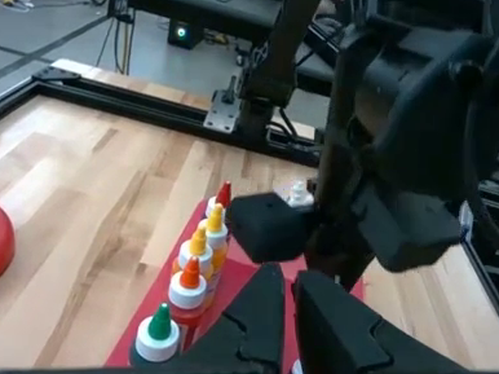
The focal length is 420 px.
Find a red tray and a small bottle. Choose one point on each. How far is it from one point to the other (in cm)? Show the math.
Red tray: pixel (239, 268), depth ≈ 48.3 cm
Small bottle: pixel (153, 350), depth ≈ 27.8 cm
Offset in the image plane ≈ 5.6 cm
Depth offset = 48.3 - 27.8 = 20.5 cm
Straight-line distance = sqrt(offset in the image plane^2 + depth offset^2) = sqrt(5.6^2 + 20.5^2) = 21.3 cm
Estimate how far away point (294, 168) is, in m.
0.717
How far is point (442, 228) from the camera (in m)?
0.254
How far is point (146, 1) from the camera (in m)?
1.119
